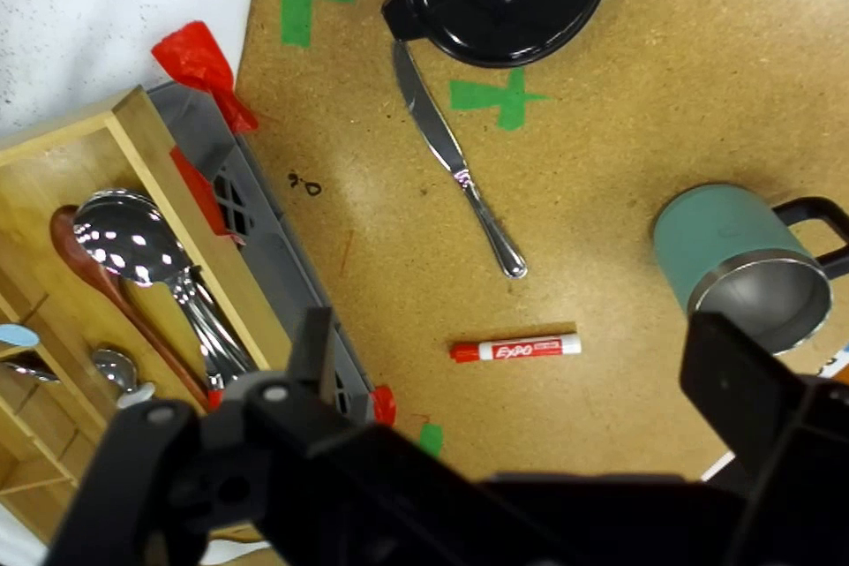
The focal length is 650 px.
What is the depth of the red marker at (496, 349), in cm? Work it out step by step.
Actual span ≈ 12.7 cm
Endpoints: (448, 353), (579, 343)
Apparent span = √((579 − 448)² + (353 − 343)²) = 131 px
Distance = focal length × actual span / apparent span = 650 × 12.7 / 131 = 63.0 cm
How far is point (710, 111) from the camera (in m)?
0.498
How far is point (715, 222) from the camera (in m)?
0.482
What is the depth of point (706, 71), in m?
0.481
